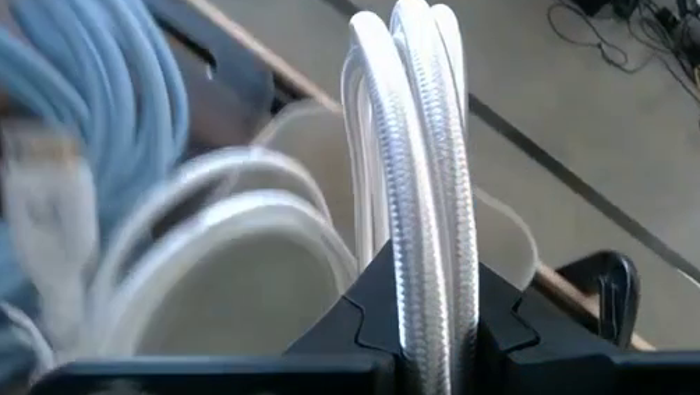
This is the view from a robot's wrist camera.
Query: How far from the camera would you say pixel x=516, y=95 is? (Unit: m) Number only.
Result: 1.84
Query: How far from the camera would you say pixel x=600, y=94 is? (Unit: m) Number only.
Result: 2.04
Query: How far from the camera would you say pixel x=506, y=243 is? (Unit: m) Number only.
Result: 0.23
Query: How far from the camera would you say pixel x=413, y=230 is? (Unit: m) Number only.
Result: 0.07
Query: How far from the camera would you say pixel x=640, y=251 is? (Unit: m) Number only.
Result: 1.69
Query: How far from the camera would you say pixel x=614, y=242 is? (Unit: m) Number only.
Result: 1.64
